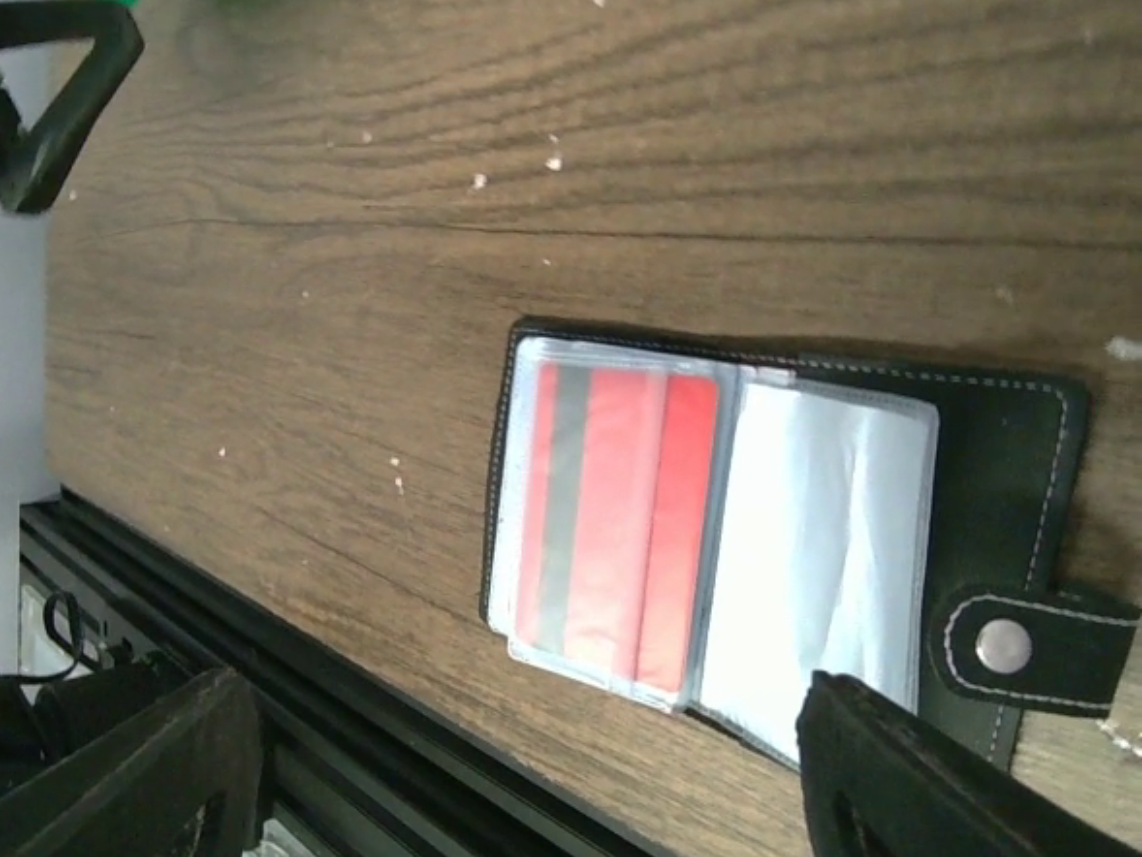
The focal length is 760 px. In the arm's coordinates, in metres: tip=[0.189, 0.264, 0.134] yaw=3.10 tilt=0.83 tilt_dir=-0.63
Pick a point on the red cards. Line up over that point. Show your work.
Red cards: at (623, 524)
Spot straight below the gripper: (844, 587)
Error right in the image ≈ -0.058 m
Error up in the image ≈ 0.010 m
Image right, in the arm's axes = (cos(yaw), sin(yaw)) = (cos(3.10), sin(3.10)) = (-0.999, 0.042)
Image up, in the arm's axes = (-sin(yaw), cos(yaw)) = (-0.042, -0.999)
Move = error right × image right + error up × image up = -0.058 × (-0.999, 0.042) + 0.010 × (-0.042, -0.999) = (0.058, -0.012) m
New position = tip + move = (0.189, 0.264) + (0.058, -0.012) = (0.247, 0.252) m
Length of the move = √(0.058² + (-0.012)²) = 0.059 m
Lined up to begin with (within 0.02 m)? 0.059 ≥ 0.02, so no
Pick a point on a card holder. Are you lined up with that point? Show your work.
Card holder: at (1007, 466)
Spot straight below the gripper: (844, 587)
Error right in the image ≈ 0.031 m
Error up in the image ≈ 0.028 m
Image right, in the arm's axes = (cos(yaw), sin(yaw)) = (cos(3.10), sin(3.10)) = (-0.999, 0.042)
Image up, in the arm's axes = (-sin(yaw), cos(yaw)) = (-0.042, -0.999)
Move = error right × image right + error up × image up = 0.031 × (-0.999, 0.042) + 0.028 × (-0.042, -0.999) = (-0.032, -0.027) m
New position = tip + move = (0.189, 0.264) + (-0.032, -0.027) = (0.157, 0.237) m
Length of the move = √((-0.032)² + (-0.027)²) = 0.042 m
Lined up (within 0.02 m)? 0.042 ≥ 0.02, so no
